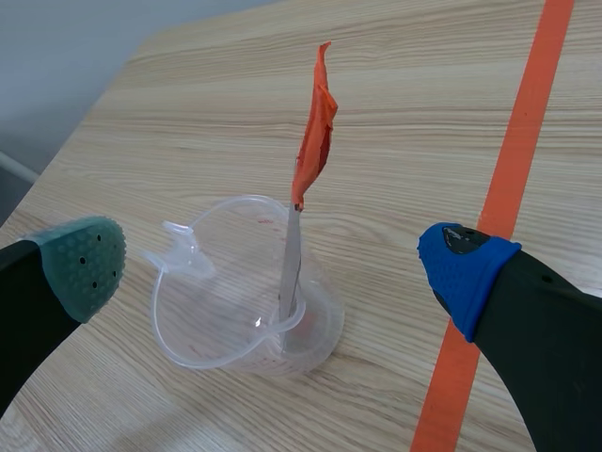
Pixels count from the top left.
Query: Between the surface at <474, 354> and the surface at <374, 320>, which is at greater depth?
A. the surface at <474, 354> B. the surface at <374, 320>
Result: B.
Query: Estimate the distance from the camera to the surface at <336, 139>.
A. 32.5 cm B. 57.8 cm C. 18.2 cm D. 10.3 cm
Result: A.
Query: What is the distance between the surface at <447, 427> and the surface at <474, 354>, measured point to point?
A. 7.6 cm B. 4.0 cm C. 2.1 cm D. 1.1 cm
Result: B.
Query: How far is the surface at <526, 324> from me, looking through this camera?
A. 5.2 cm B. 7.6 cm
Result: B.
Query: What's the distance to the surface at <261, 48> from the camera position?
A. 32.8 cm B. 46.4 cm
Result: B.
